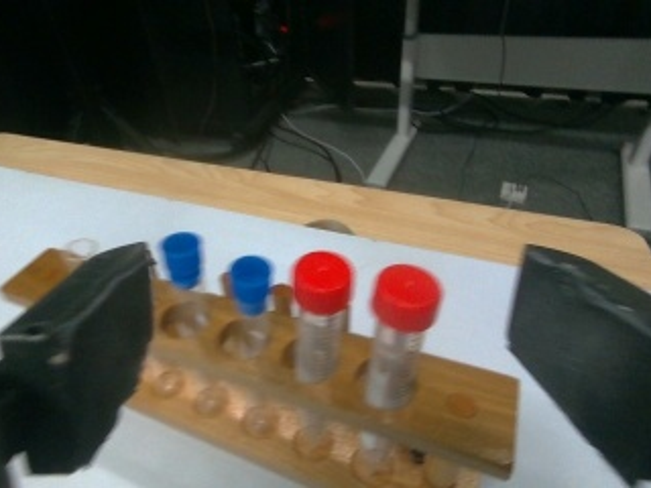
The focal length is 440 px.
**Question:** What's the minimum gripper opening that fits around the red cap located at 407,293? Round it. Spell it out.
**Answer:** two centimetres

**Question:** How far from the camera would you say the red cap located at 407,293 is? Round it. Spell it out.
**Answer:** thirteen centimetres

